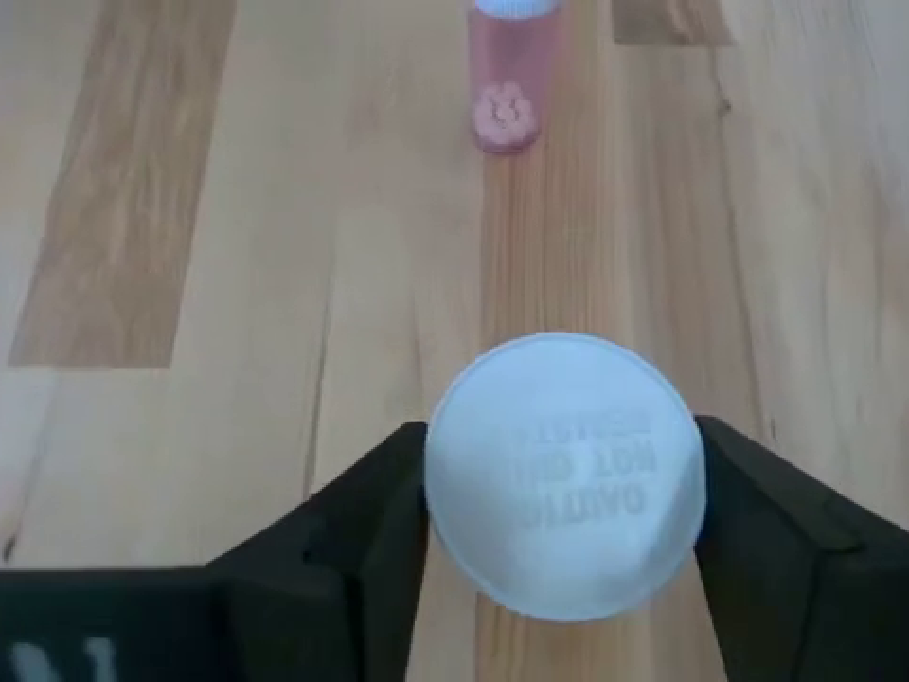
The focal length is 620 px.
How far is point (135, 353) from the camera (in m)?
0.174
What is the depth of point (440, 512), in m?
0.096
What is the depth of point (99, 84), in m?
0.203
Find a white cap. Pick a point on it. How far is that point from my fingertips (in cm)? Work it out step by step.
Where the fingertips would meet: pixel (539, 450), depth ≈ 10.9 cm
White cap: pixel (440, 482), depth ≈ 9.7 cm
Ahead = object depth - fingertip depth = 9.7 - 10.9 = -1.2 cm
Right of the fingertips ≈ -1.7 cm
Down from the fingertips ≈ 0.3 cm
Distance = sqrt(ahead^2 + right^2 + down^2) = sqrt((-1.2)^2 + (-1.7)^2 + 0.3^2) = 2.1 cm
